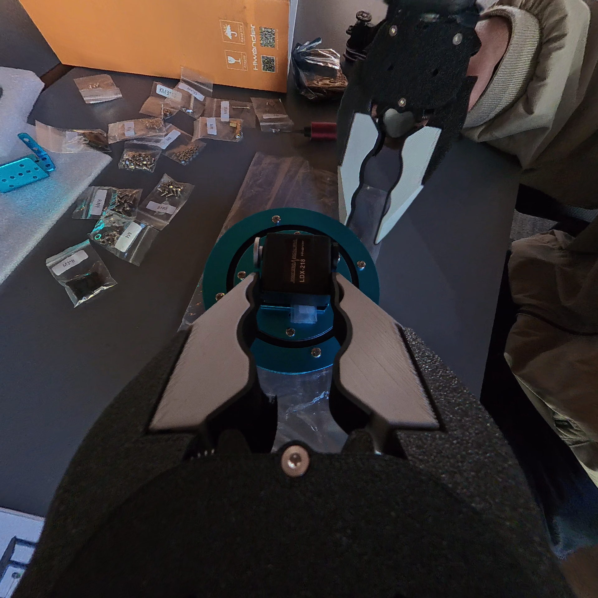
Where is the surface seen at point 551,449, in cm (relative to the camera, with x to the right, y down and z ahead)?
(36.3, 21.7, 36.1)

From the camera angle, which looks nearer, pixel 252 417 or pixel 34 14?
pixel 252 417

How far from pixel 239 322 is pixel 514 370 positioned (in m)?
0.462

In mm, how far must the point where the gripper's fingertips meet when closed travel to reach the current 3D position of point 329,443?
147

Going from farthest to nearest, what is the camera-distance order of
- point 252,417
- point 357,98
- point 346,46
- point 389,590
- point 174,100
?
point 346,46
point 174,100
point 357,98
point 252,417
point 389,590

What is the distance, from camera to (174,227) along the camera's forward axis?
258 mm

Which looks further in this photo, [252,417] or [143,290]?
[143,290]

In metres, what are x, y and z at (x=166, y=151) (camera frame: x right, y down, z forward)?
(-0.152, -0.170, 0.288)

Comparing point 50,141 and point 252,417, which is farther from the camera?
point 50,141

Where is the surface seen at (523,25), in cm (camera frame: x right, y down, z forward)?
(19.1, -23.3, 21.4)

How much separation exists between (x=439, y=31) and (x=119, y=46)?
0.351m

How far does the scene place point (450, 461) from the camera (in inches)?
2.18

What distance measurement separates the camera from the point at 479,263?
0.280 metres

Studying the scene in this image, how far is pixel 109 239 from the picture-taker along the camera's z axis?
0.804 feet

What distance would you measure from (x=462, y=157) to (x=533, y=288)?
265mm

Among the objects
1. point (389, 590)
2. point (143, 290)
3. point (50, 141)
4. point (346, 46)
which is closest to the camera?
point (389, 590)

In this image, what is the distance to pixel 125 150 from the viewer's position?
0.282m

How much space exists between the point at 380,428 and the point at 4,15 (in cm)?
65.0

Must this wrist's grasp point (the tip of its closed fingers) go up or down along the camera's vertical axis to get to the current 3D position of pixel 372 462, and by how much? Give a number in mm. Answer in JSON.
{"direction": "down", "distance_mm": 48}

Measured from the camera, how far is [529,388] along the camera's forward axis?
0.357 m

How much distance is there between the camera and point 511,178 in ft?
1.066

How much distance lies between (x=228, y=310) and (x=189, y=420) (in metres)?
0.046

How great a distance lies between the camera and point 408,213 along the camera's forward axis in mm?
293

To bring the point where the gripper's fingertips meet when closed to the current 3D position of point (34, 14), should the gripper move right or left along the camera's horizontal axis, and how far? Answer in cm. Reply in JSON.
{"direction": "left", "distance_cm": 28.9}

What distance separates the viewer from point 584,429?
0.951 ft

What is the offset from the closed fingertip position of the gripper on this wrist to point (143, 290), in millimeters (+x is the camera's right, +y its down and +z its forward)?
(-145, 6, 82)

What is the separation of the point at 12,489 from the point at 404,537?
0.912 ft
